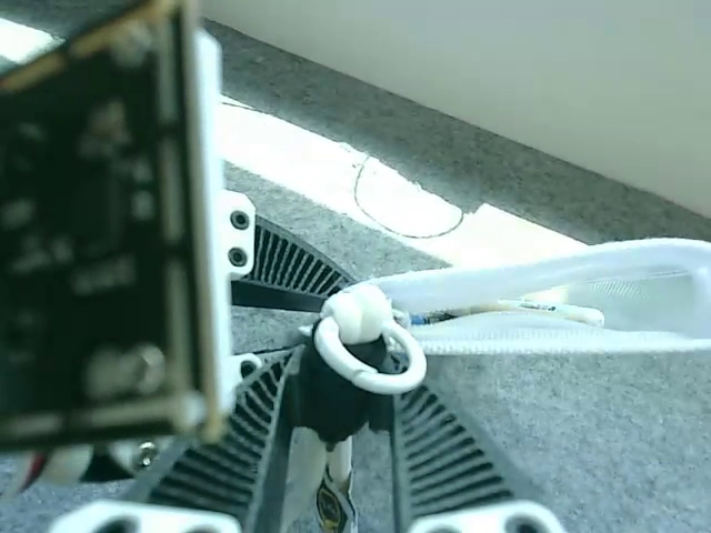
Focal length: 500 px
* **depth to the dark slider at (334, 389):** 10.8 cm
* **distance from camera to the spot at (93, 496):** 24.9 cm
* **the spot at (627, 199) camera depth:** 47.5 cm
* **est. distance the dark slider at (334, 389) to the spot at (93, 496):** 21.0 cm
